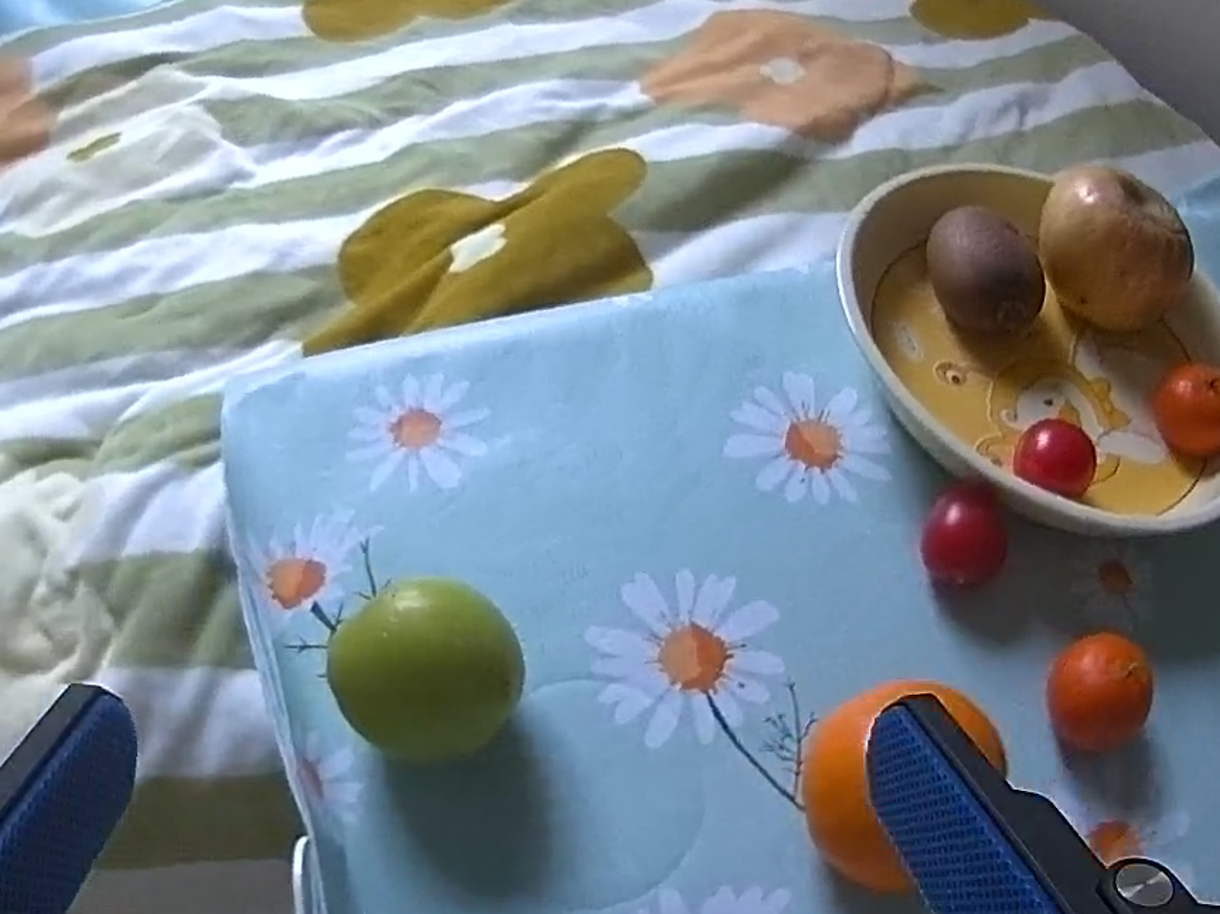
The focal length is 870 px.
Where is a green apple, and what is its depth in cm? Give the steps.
Pixel: (422, 668)
Edges: (362, 606), (493, 736)
Apparent span = √((493 − 362)² + (736 − 606)²) = 185 px
Real span ≈ 5.0 cm
Distance from the camera = focal length × real span ÷ apparent span = 870 × 5.0 ÷ 185 = 23.5 cm
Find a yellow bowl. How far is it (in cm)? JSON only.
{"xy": [964, 394], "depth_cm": 30.5}
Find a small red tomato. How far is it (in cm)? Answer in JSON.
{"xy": [964, 541], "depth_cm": 24.9}
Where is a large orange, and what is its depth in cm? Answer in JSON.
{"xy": [838, 815], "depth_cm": 19.3}
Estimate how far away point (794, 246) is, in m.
0.64
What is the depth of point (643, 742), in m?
0.24
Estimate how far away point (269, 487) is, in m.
0.31
